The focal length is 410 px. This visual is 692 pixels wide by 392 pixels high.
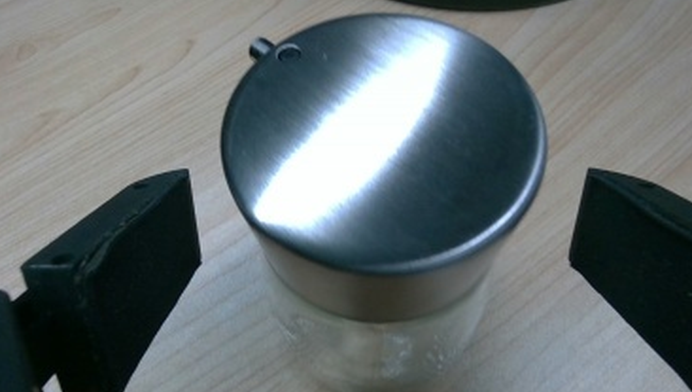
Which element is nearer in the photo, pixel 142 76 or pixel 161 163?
pixel 161 163

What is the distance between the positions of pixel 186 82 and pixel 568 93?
19.6 centimetres

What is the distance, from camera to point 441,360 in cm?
14.5

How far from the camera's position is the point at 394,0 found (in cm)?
24.1

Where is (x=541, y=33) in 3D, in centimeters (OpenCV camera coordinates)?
(10.8, -9.0, 22.1)

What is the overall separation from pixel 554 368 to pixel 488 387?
0.024m

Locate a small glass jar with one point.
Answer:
[379,334]

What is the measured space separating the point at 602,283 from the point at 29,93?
27.0 centimetres

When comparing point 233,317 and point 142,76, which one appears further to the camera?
point 142,76

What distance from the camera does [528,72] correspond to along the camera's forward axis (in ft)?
0.680

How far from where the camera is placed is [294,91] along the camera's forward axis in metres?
0.075

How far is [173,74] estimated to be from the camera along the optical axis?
0.220 metres

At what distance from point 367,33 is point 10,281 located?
17.8 cm

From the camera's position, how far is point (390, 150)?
0.227 feet

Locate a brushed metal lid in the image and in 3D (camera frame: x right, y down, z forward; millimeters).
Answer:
(384, 135), at (7, -10, 71)

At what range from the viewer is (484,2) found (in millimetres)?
225

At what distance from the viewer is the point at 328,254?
0.202ft

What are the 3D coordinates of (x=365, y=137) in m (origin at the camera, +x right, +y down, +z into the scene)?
(0.003, -0.010, 0.071)

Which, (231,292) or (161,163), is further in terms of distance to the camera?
(161,163)
